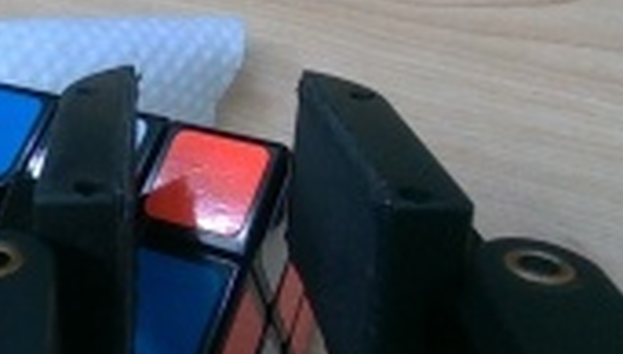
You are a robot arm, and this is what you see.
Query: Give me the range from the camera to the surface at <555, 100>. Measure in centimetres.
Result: 17.7 cm
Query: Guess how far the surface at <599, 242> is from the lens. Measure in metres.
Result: 0.161 m
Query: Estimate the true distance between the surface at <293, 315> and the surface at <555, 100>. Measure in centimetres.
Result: 8.9 cm
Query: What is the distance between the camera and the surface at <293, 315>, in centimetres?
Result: 11.4 cm
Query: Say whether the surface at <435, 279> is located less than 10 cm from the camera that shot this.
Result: yep
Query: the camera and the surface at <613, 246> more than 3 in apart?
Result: yep
